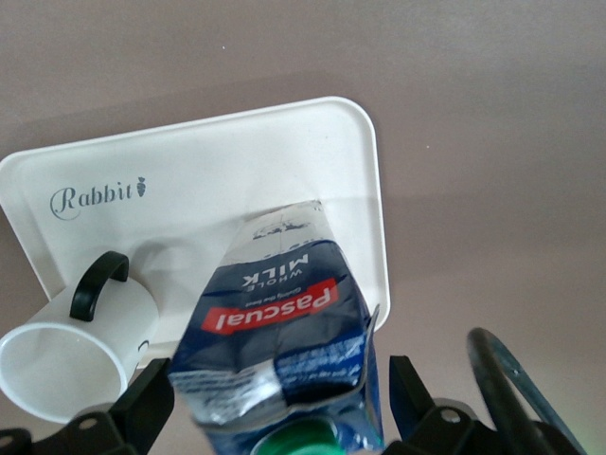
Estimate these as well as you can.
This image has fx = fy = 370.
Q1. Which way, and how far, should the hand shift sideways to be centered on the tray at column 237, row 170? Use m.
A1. 0.042 metres to the left

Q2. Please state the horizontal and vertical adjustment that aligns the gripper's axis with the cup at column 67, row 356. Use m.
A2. 0.189 metres to the left / 0.065 metres down

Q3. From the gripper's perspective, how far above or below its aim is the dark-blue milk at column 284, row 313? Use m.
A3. 0.029 metres up

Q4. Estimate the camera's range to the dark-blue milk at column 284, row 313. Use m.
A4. 0.143 metres

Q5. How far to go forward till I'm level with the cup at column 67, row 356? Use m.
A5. 0.138 metres

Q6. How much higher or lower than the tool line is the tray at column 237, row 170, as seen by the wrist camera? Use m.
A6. 0.091 metres up

